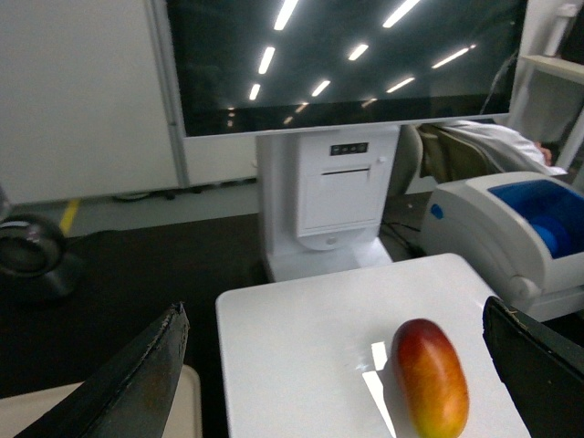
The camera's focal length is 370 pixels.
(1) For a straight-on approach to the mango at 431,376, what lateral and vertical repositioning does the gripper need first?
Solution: Right: 10.7 cm / down: 20.8 cm
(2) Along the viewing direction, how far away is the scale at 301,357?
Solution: About 39.8 cm
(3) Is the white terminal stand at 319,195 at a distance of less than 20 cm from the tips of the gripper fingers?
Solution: No
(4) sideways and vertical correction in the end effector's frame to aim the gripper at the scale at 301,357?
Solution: Left: 0.7 cm / down: 25.4 cm
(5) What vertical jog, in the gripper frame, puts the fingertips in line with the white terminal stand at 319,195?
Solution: Down: 13.4 cm
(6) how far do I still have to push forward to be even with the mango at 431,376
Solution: About 13.5 cm
